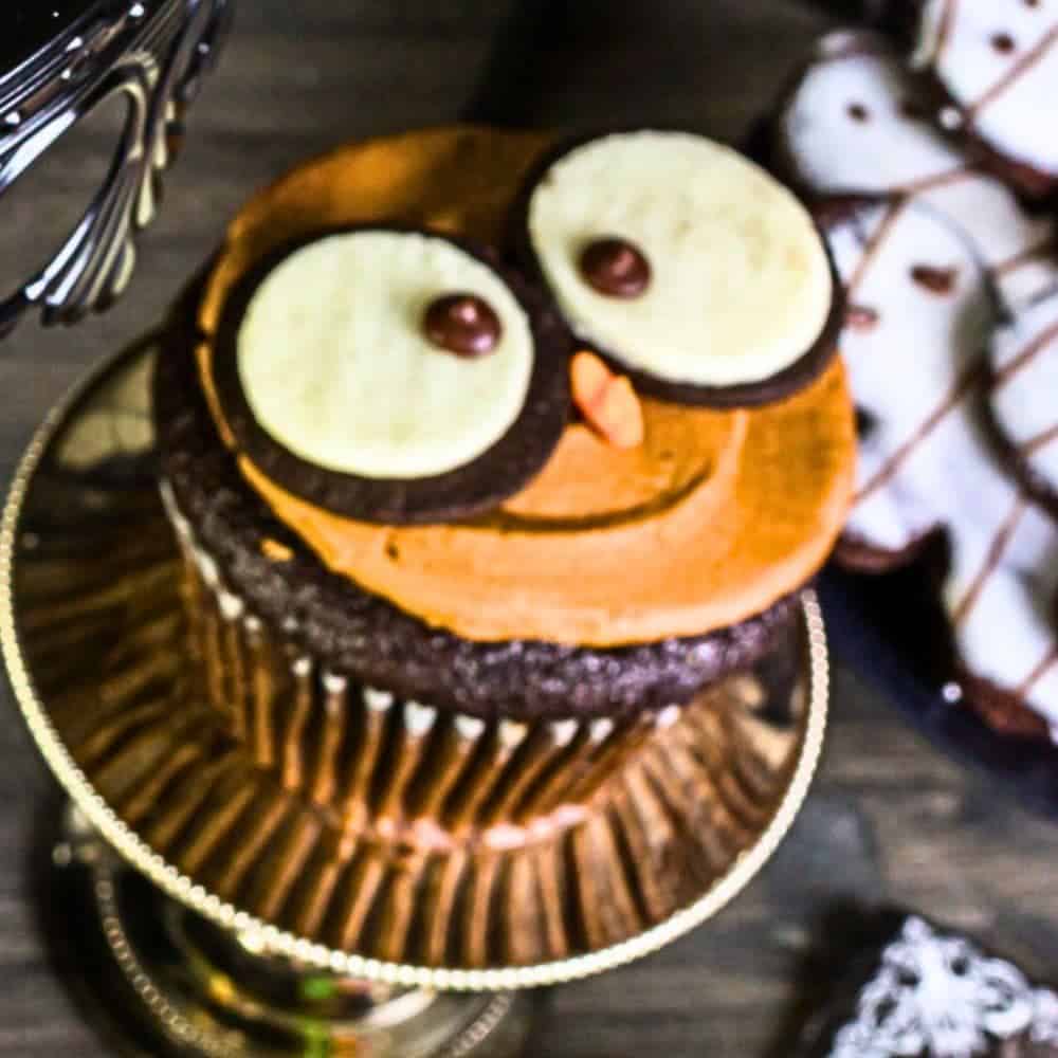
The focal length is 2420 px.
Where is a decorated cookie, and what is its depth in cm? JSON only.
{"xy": [391, 375], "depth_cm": 29.9}
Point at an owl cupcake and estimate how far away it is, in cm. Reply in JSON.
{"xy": [498, 467], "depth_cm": 29.5}
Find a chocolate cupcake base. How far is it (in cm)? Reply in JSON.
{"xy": [386, 734], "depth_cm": 32.2}
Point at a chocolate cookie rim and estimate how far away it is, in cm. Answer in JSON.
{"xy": [420, 491], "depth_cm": 29.2}
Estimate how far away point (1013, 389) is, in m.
0.386
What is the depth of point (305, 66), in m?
0.458
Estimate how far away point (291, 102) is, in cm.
45.3
